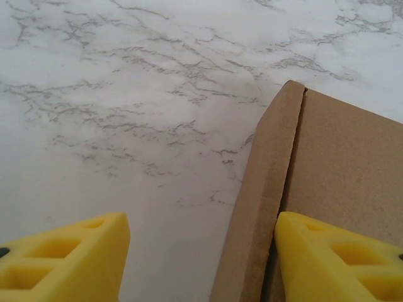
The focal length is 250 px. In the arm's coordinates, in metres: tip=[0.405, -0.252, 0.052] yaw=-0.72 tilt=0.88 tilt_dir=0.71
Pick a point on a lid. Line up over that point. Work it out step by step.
Lid: at (353, 157)
Spot straight below the gripper: (189, 230)
Gap right in the image ≈ 0.071 m
Gap up in the image ≈ 0.032 m
Image right, in the arm's axes = (cos(yaw), sin(yaw)) = (cos(-0.72), sin(-0.72)) = (0.752, -0.659)
Image up, in the arm's axes = (-sin(yaw), cos(yaw)) = (0.659, 0.752)
Move = gap right × image right + gap up × image up = 0.071 × (0.752, -0.659) + 0.032 × (0.659, 0.752) = (0.074, -0.023) m
Target = tip + move = (0.405, -0.252) + (0.074, -0.023) = (0.479, -0.275) m
Distance to move = √(0.074² + (-0.023)²) = 0.077 m
Lined up before moving (within 0.02 m)? 0.077 ≥ 0.02, so no
